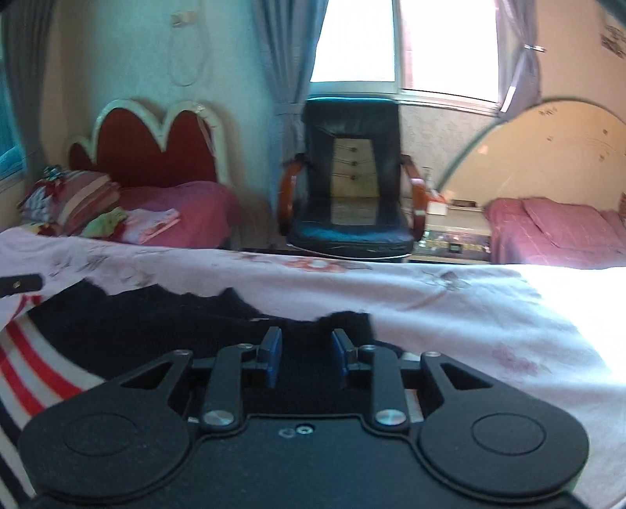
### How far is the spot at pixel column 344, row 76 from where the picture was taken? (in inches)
The camera is 48.3 inches from the spot at pixel column 344, row 76.

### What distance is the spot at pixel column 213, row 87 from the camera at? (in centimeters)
About 130.5 centimeters.

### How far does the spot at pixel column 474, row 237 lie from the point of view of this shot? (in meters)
The camera is 1.148 meters from the spot at pixel column 474, row 237.

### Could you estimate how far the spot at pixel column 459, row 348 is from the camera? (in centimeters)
Approximately 20.5 centimeters.

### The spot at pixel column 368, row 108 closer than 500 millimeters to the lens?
no

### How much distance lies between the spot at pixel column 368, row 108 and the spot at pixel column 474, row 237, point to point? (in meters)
About 0.752 meters.

